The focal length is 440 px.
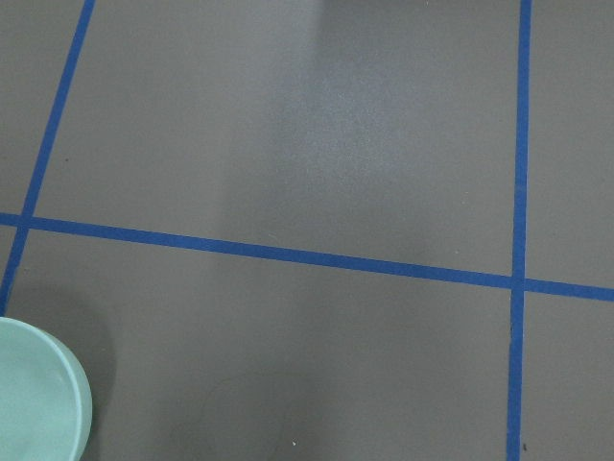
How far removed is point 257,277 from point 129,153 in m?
0.154

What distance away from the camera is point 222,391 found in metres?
0.336

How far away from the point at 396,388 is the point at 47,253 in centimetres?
29.7

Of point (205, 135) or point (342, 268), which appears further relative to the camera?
point (205, 135)

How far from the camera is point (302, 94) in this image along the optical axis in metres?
0.388

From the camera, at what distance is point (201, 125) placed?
0.382m

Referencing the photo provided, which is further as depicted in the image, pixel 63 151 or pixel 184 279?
pixel 63 151

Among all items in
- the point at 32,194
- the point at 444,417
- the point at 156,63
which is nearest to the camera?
the point at 444,417

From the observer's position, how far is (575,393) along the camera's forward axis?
33.4 centimetres

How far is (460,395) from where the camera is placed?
334 millimetres

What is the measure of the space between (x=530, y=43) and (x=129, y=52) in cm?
36.0

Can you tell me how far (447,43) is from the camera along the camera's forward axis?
39.8cm

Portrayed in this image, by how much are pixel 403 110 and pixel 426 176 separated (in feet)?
0.203

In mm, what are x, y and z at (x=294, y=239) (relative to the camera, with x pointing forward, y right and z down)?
(360, -11, 9)

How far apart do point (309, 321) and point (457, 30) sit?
29.1 centimetres

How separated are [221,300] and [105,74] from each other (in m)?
0.227

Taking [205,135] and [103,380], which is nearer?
[103,380]

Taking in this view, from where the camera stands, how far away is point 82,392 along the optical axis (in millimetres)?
298

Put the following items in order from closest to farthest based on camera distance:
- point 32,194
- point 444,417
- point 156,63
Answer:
1. point 444,417
2. point 32,194
3. point 156,63

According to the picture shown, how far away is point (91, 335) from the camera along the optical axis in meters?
0.345

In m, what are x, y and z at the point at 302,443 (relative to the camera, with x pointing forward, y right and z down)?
(0.327, -0.003, 0.159)

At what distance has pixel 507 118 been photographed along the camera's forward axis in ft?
1.255

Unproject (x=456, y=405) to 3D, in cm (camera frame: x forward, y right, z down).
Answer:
(33.3, 11.2, 13.3)
